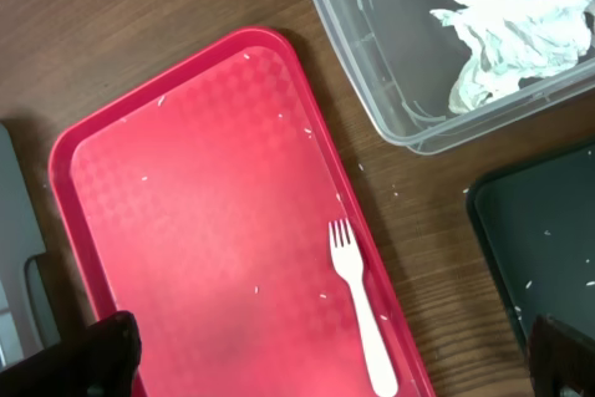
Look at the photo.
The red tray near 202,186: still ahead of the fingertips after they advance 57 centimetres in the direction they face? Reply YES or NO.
NO

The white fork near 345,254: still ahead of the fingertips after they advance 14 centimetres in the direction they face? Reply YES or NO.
YES

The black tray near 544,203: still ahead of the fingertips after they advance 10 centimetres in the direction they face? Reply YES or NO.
YES

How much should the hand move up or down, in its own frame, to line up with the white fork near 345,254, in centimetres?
The TCP, moving up or down in the tool frame to center on the white fork near 345,254, needs to go 13.0 centimetres down.

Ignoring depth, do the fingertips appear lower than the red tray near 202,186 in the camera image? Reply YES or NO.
YES.

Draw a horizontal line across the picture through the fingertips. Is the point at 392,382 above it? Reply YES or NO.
NO.

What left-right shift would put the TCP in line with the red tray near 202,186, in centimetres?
To line the gripper up with the red tray near 202,186, it needs to move 12.9 centimetres to the left.

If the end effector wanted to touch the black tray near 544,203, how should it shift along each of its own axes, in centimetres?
Measured from the fingertips in the gripper's own frame, the black tray near 544,203 lies 16.8 centimetres to the right, 7.6 centimetres down and 21.5 centimetres forward.

